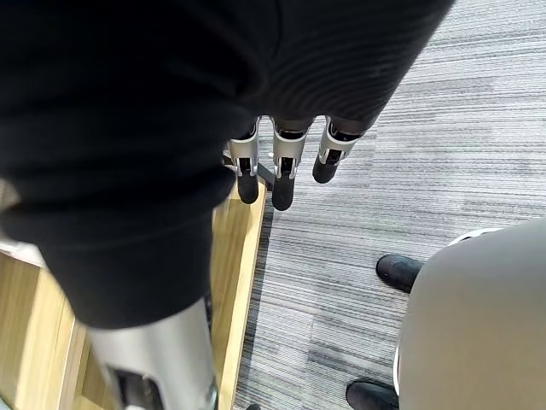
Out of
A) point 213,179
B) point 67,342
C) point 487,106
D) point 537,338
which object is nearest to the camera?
point 213,179

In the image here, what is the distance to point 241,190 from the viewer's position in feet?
0.502

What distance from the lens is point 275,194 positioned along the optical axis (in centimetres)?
17.8

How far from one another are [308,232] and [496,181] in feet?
1.221

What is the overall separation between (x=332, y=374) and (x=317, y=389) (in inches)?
1.93

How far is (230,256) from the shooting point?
0.576m

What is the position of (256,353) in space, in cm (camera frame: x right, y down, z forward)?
(-2.4, 33.8, 63.0)

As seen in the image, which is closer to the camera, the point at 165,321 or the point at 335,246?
the point at 165,321

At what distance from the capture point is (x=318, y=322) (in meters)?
0.579

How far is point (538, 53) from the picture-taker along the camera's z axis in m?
0.478

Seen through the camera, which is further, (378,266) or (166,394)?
(378,266)

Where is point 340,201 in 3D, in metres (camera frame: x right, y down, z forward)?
(0.172, -0.031, 0.594)

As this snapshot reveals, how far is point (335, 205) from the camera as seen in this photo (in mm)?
598

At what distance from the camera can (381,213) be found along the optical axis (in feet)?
1.818

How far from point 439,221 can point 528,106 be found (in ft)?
0.879

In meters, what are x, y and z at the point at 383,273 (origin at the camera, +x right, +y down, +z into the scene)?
(0.240, 0.121, 0.529)

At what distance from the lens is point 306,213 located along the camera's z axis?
2.053ft

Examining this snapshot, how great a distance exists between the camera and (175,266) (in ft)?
0.194

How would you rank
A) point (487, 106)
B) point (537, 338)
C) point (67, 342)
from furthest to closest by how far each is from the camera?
point (487, 106), point (67, 342), point (537, 338)

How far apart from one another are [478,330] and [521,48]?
65.7 cm

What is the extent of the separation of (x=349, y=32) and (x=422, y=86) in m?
0.649

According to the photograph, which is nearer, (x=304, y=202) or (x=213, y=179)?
(x=213, y=179)

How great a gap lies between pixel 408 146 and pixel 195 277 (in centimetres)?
60.4
